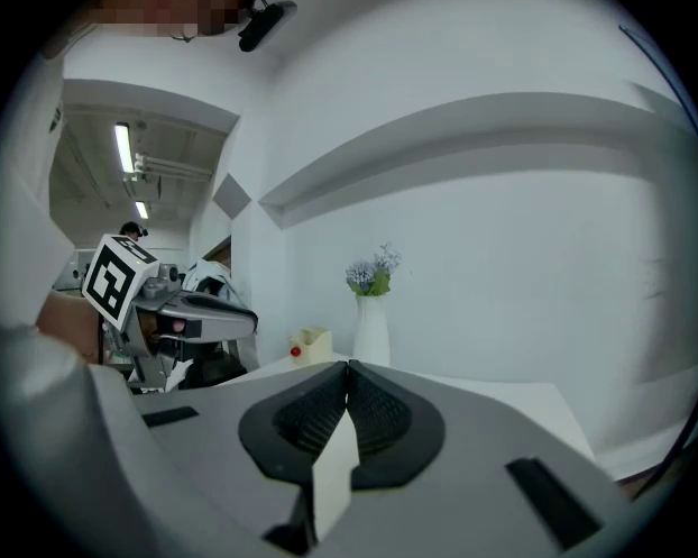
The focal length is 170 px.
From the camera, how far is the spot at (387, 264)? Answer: 32.1 centimetres.
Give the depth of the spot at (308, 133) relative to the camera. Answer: 57.7 centimetres.
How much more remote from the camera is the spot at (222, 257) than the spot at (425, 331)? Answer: 123.2 centimetres.
